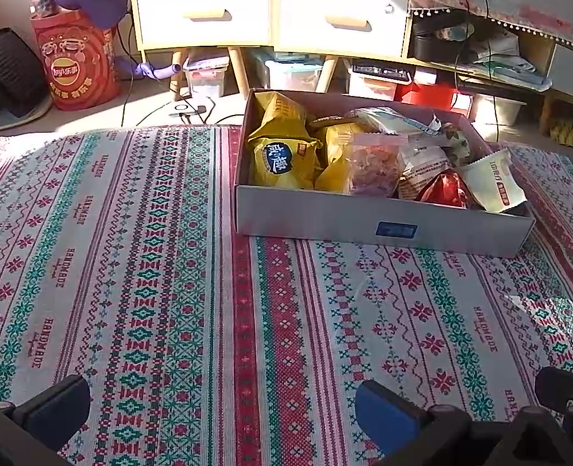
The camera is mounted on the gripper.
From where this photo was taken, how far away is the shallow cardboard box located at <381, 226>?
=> 30.8 centimeters
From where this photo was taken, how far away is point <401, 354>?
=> 24.7 centimeters
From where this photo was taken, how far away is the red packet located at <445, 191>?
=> 30.7 centimeters
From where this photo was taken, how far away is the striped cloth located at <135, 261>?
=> 29.2 centimeters
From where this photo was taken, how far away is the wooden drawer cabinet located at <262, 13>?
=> 102.8 centimeters
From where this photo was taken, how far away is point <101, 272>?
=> 28.2 centimeters
